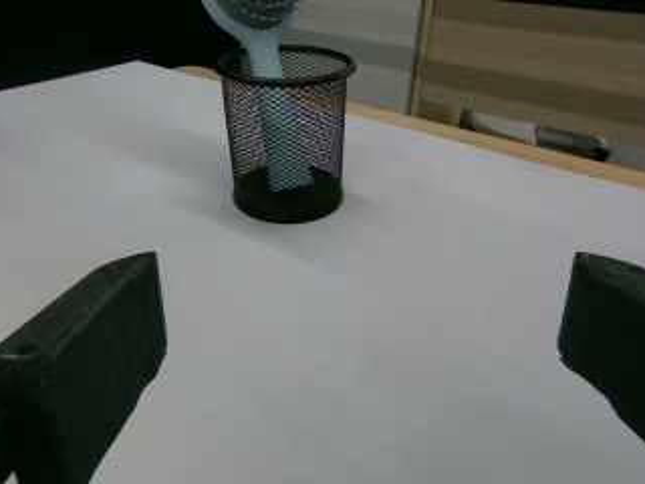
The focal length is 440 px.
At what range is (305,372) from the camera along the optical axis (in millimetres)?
202

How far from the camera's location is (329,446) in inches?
6.78

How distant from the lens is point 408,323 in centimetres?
22.9

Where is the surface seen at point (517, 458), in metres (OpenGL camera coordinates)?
(0.076, -0.085, -0.171)

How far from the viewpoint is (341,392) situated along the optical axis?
0.635ft

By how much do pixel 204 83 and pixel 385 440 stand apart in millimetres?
527

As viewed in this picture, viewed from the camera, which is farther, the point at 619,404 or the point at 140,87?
the point at 140,87

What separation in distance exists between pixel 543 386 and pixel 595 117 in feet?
4.384

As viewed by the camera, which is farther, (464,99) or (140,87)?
(464,99)

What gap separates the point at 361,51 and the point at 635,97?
836 millimetres

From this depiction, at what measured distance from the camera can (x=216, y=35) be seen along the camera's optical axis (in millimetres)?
1484

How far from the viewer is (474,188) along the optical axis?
0.356 m

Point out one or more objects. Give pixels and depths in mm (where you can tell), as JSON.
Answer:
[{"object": "light blue hairbrush", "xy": [259, 23], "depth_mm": 279}, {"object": "black mesh cup", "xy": [287, 132]}]

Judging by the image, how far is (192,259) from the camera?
268mm

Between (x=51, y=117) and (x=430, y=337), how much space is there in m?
0.449

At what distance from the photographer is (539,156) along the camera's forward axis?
45.3 centimetres

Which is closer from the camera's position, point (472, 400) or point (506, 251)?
point (472, 400)

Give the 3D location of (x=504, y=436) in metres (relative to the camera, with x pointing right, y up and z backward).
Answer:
(0.074, -0.079, -0.178)
